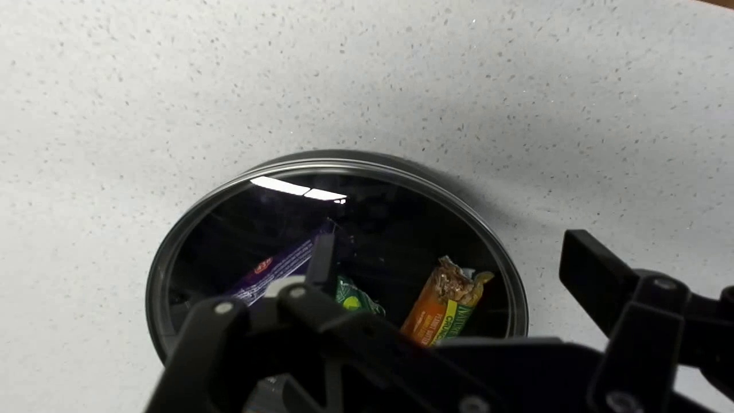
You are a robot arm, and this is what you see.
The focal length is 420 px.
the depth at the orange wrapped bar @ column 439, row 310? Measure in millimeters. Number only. 333
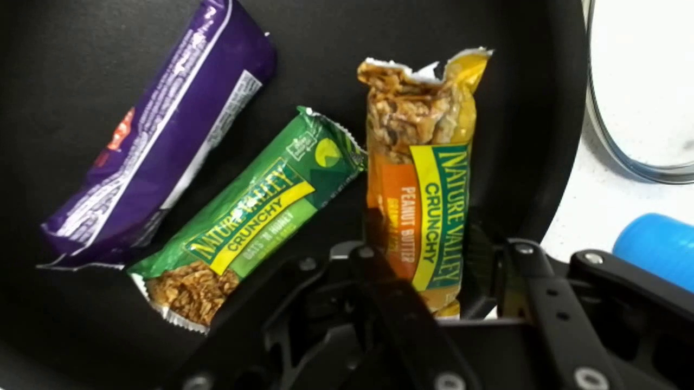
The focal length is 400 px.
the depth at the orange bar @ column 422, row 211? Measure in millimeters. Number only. 147
